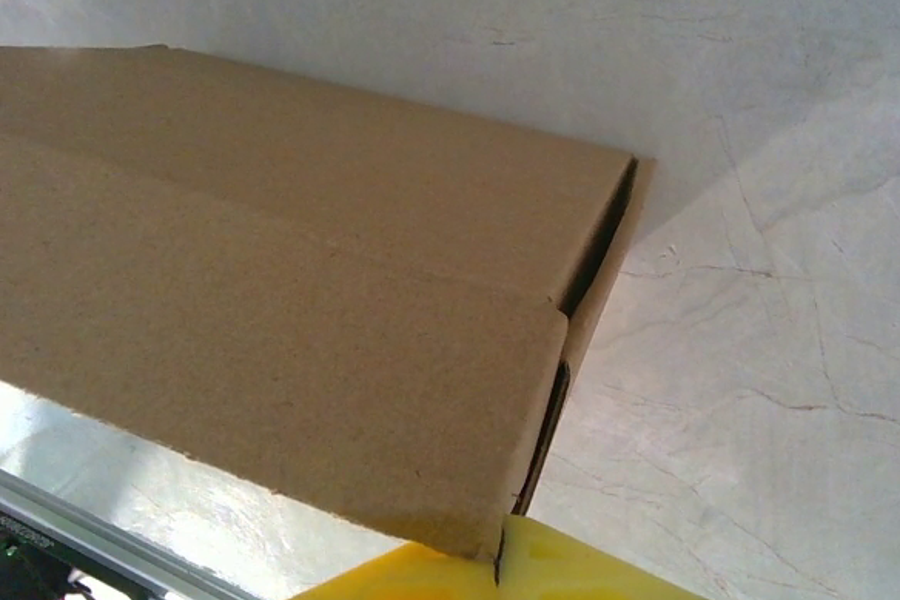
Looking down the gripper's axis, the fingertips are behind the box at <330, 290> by 3.0 cm.
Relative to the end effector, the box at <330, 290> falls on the left.
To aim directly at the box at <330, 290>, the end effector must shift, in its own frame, up.
